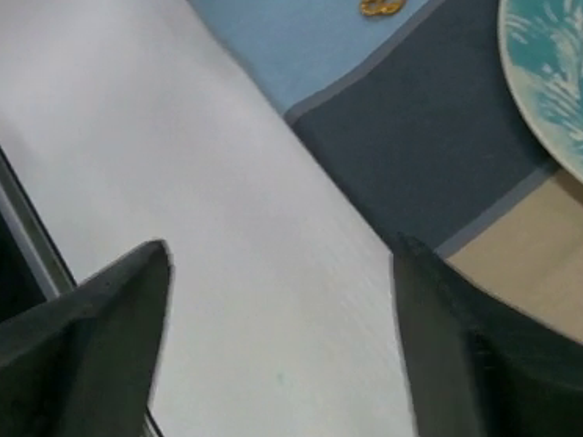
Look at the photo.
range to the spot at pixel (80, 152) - 424 mm
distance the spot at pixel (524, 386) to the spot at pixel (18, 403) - 55 mm
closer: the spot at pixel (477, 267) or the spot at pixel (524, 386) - the spot at pixel (524, 386)
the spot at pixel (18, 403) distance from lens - 72 mm
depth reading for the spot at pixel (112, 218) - 401 mm
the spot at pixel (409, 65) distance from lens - 334 mm
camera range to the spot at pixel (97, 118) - 426 mm
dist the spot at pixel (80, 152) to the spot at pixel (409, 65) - 231 mm
